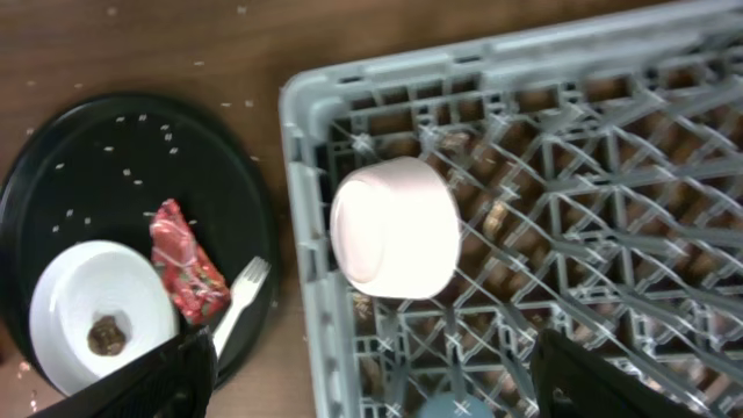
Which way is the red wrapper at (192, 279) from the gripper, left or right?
left
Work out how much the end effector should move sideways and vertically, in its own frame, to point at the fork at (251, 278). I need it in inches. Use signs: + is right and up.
-5.0, -6.4
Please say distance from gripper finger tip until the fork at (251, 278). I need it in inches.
13.1
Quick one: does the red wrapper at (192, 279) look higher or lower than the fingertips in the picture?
higher
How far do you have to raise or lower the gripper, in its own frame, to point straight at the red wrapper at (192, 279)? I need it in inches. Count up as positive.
-6.6
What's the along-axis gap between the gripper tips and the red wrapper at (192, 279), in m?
0.265
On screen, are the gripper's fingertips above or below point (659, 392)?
above
